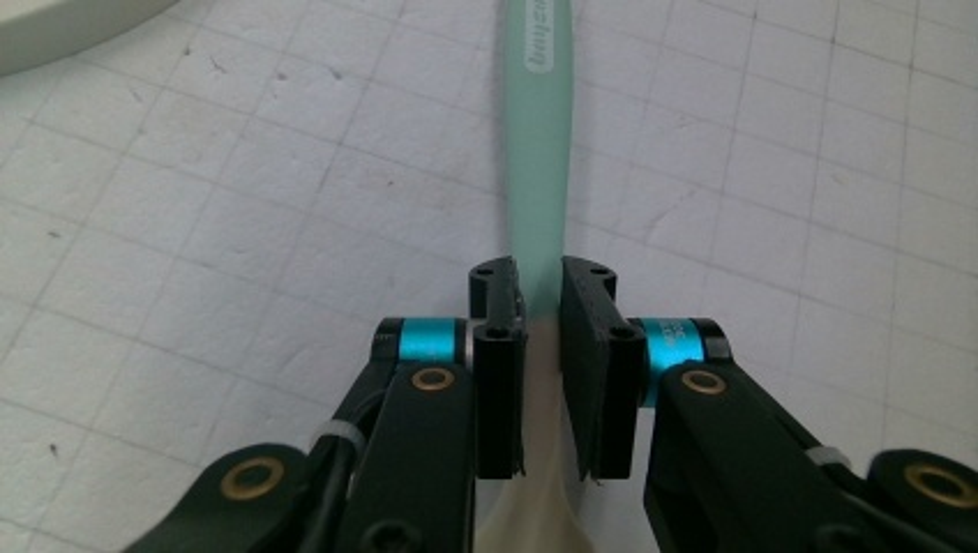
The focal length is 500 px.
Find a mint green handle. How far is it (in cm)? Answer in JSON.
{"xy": [538, 97], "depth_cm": 10.5}
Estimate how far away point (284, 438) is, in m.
0.105
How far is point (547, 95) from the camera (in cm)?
10.5
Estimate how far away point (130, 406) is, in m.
0.105
